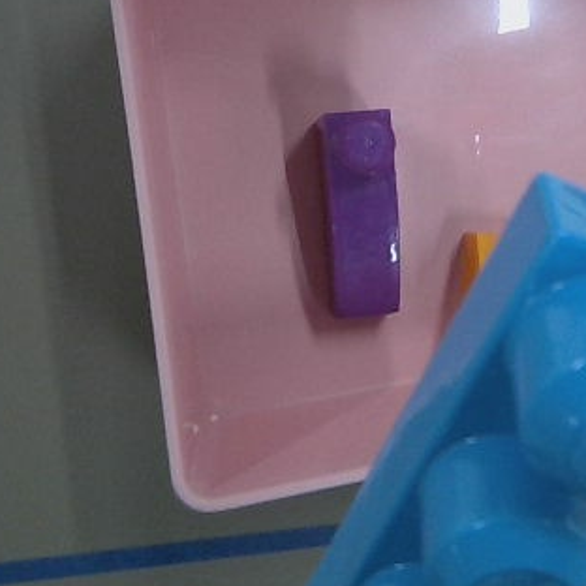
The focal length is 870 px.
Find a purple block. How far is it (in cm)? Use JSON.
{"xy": [357, 139], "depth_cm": 39.5}
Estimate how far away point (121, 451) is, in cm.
40.0
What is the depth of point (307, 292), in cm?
41.8
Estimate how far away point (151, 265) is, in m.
0.330
